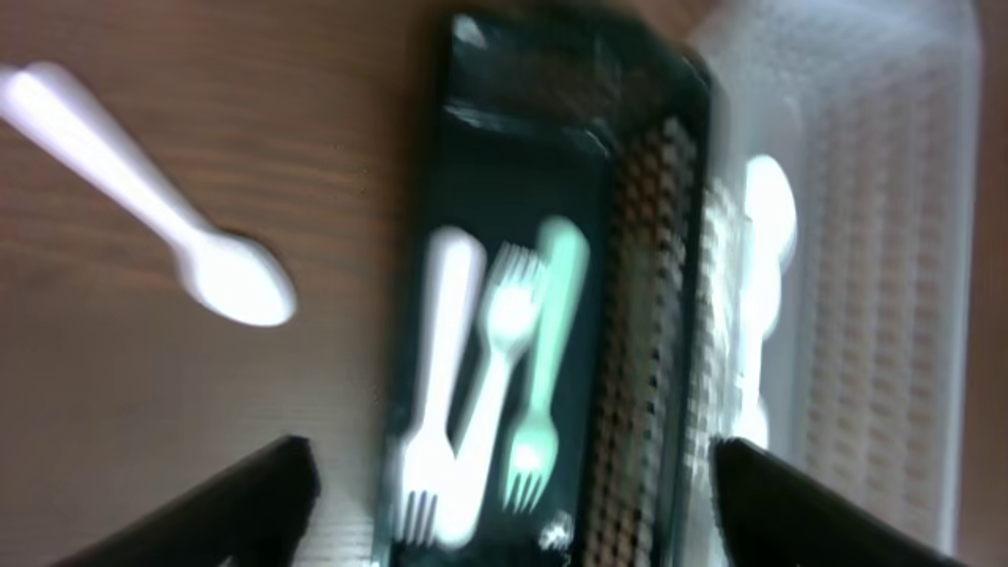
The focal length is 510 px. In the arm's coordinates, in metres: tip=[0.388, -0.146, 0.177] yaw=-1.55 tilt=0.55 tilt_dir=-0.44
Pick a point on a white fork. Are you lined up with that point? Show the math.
White fork: at (457, 254)
Spot straight below the gripper: (413, 358)
Error right in the picture ≈ 0.021 m
Error up in the picture ≈ 0.056 m
Picture right, in the arm's axes = (cos(yaw), sin(yaw)) = (cos(-1.55), sin(-1.55)) = (0.021, -1.000)
Picture up, in the arm's axes = (-sin(yaw), cos(yaw)) = (1.000, 0.021)
Move = error right × picture right + error up × picture up = 0.021 × (0.021, -1.000) + 0.056 × (1.000, 0.021) = (0.056, -0.020) m
Goal = tip + move = (0.388, -0.146) + (0.056, -0.020) = (0.444, -0.166) m
Length of the move = √(0.056² + (-0.020)²) = 0.059 m
Lined up (within 0.02 m)? 0.059 ≥ 0.02, so no
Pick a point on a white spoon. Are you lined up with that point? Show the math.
White spoon: at (232, 276)
Spot straight below the gripper: (413, 358)
Error right in the picture ≈ -0.090 m
Error up in the picture ≈ 0.041 m
Picture right, in the arm's axes = (cos(yaw), sin(yaw)) = (cos(-1.55), sin(-1.55)) = (0.021, -1.000)
Picture up, in the arm's axes = (-sin(yaw), cos(yaw)) = (1.000, 0.021)
Move = error right × picture right + error up × picture up = -0.090 × (0.021, -1.000) + 0.041 × (1.000, 0.021) = (0.039, 0.091) m
Goal = tip + move = (0.388, -0.146) + (0.039, 0.091) = (0.427, -0.055) m
Length of the move = √(0.039² + 0.091²) = 0.099 m
Lined up (within 0.02 m)? 0.099 ≥ 0.02, so no
